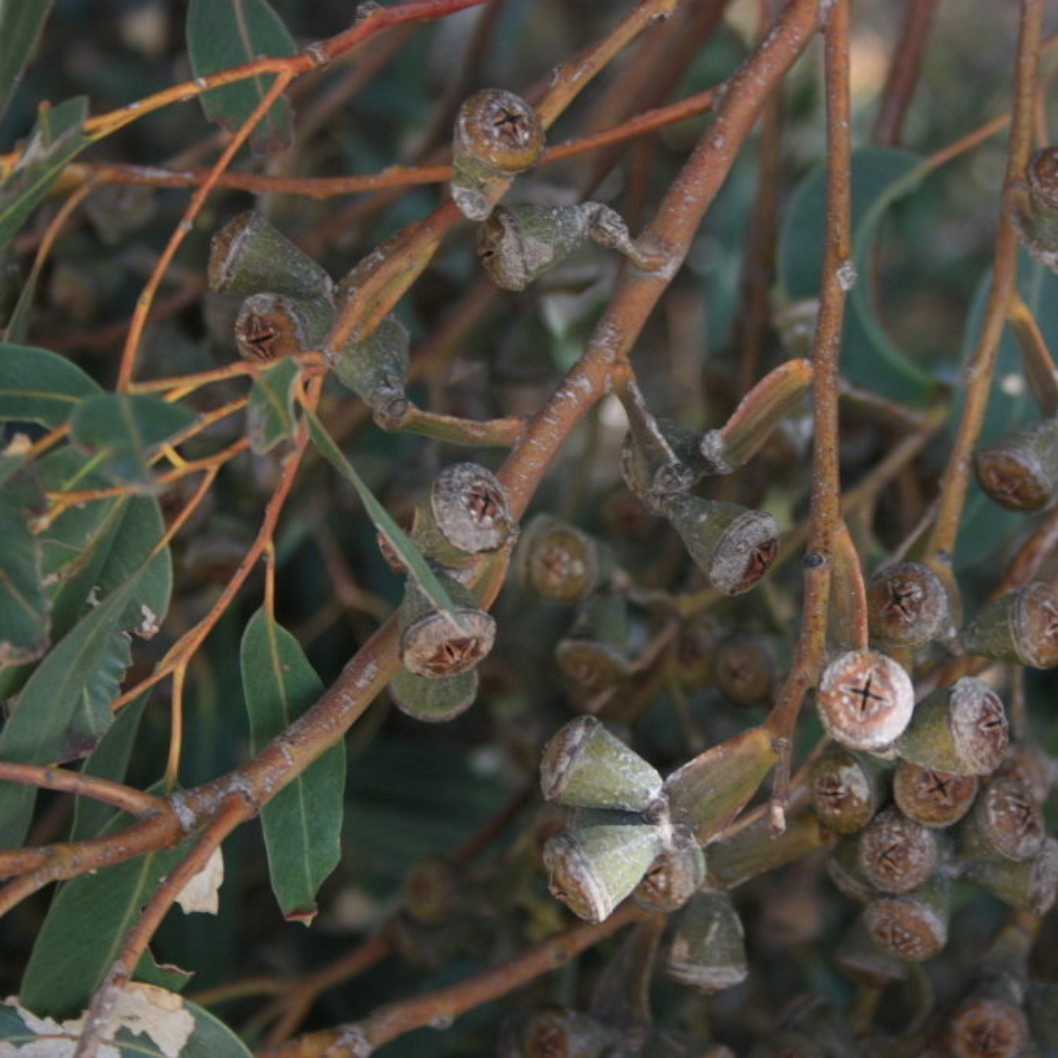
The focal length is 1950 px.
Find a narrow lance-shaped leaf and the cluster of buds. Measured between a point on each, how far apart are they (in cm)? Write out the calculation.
Narrow lance-shaped leaf: pixel (312, 788), depth ≈ 23.2 cm
Cluster of buds: pixel (461, 625), depth ≈ 20.7 cm
Gap in the image plane ≈ 2.8 cm
Depth gap = 23.2 − 20.7 = 2.5 cm
Total distance = √(gap in the image plane² + depth gap²) = √(2.8² + 2.5²) = 3.8 cm
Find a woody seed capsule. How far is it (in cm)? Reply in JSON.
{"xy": [492, 148], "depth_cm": 21.1}
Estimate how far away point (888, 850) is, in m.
0.24
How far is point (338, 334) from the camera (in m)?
0.22
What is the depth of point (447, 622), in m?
0.21
